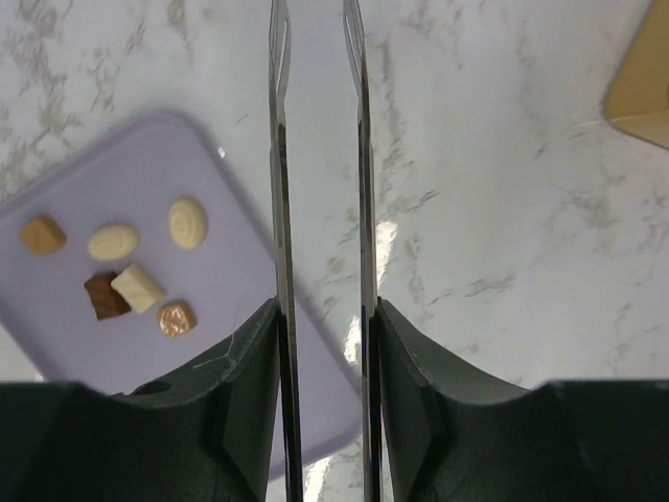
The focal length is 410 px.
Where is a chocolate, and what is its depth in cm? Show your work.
Location: (110, 305)
Edge pixels: (98, 274), (114, 315)
Size in pixels = √((114 − 98)² + (315 − 274)²) = 44 px
Actual size ≈ 3.5 cm
Depth = focal length × actual size ÷ size in pixels = 410 × 3.5 ÷ 44 = 32.6 cm
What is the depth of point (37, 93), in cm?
29.6
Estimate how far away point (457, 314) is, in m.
0.328
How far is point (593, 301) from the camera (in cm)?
32.3
